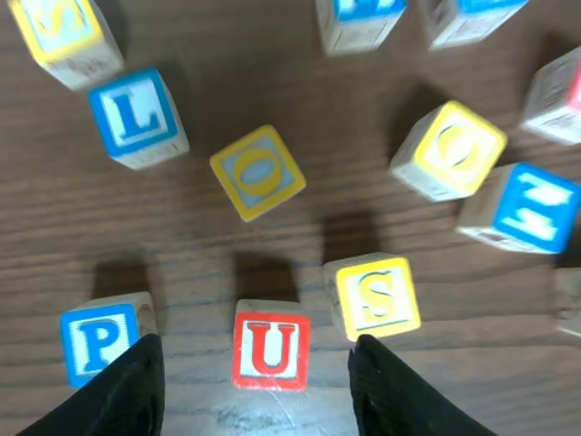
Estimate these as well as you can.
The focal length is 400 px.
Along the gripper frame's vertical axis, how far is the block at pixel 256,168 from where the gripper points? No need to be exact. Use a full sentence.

For the arm to point straight at the block at pixel 256,168, its up/down shift in the gripper frame is 2 cm up.

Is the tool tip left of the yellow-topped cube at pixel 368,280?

yep

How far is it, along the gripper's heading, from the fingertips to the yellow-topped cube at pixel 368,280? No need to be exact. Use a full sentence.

Moving straight along its axis, the tool tip reaches the level of the yellow-topped cube at pixel 368,280 after 6 cm.

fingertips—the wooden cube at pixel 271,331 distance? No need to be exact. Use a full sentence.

The distance from the fingertips to the wooden cube at pixel 271,331 is 6 cm.

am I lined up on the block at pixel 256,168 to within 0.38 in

nope

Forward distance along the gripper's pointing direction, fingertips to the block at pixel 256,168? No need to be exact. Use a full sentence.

Only counting the approach direction, the block at pixel 256,168 is forward of the fingertip plane by 8 cm.

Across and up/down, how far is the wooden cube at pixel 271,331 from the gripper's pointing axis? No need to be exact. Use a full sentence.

To line the gripper up with the wooden cube at pixel 271,331 in its own frame, it should move 1 cm to the right and 4 cm down.

